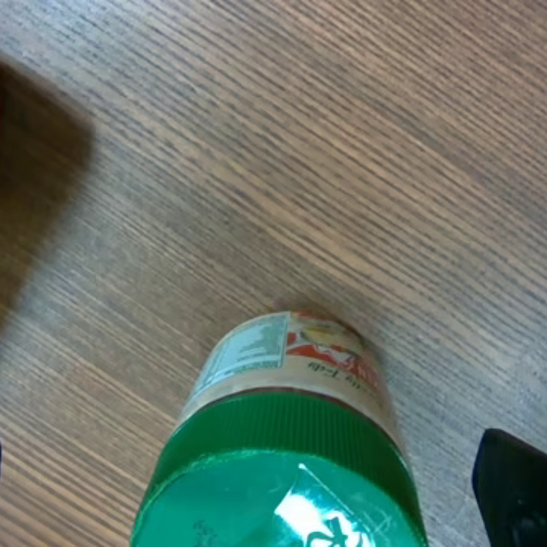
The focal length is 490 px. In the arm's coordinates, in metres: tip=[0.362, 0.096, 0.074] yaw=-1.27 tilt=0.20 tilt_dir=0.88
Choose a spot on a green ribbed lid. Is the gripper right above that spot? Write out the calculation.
Green ribbed lid: at (283, 476)
Going straight down, the gripper lands at: (244, 410)
Error right in the image ~ 0.009 m
Error up in the image ~ -0.008 m
Image right, in the arm's axes = (cos(yaw), sin(yaw)) = (cos(-1.27), sin(-1.27)) = (0.296, -0.955)
Image up, in the arm's axes = (-sin(yaw), cos(yaw)) = (0.955, 0.296)
Move = error right * image right + error up * image up = 0.009 * (0.296, -0.955) + (-0.008) * (0.955, 0.296) = (-0.005, -0.011) m
Goal = tip + move = (0.362, 0.096) + (-0.005, -0.011) = (0.357, 0.085) m
Distance to move = sqrt((-0.005)**2 + (-0.011)**2) = 0.012 m
Lined up (within 0.02 m)? 0.012 < 0.02, so yes
